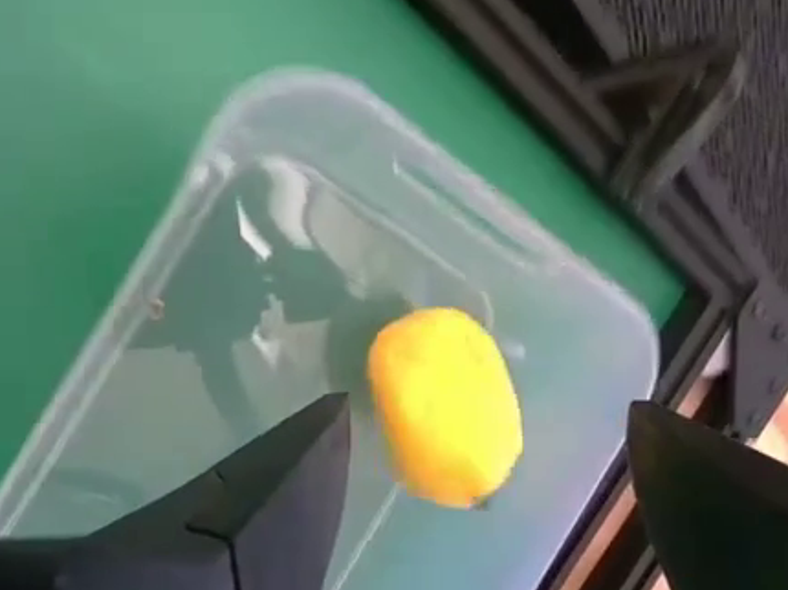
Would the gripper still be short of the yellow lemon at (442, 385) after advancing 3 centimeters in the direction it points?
yes
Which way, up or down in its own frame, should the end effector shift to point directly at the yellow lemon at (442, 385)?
down
